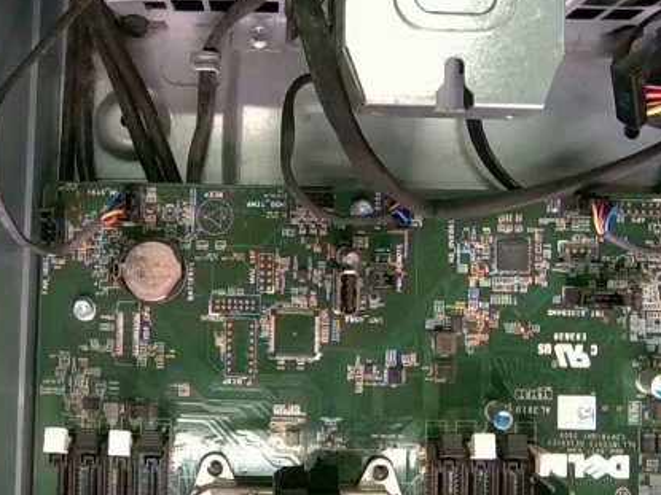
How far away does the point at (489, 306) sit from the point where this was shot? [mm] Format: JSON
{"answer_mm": 223}
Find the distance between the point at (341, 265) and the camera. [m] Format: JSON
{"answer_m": 0.211}
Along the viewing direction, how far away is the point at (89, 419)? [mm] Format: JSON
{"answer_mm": 209}
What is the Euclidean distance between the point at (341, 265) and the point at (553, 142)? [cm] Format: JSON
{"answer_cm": 9.4}
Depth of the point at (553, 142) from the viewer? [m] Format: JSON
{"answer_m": 0.240}
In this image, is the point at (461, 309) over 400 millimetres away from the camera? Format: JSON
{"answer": false}
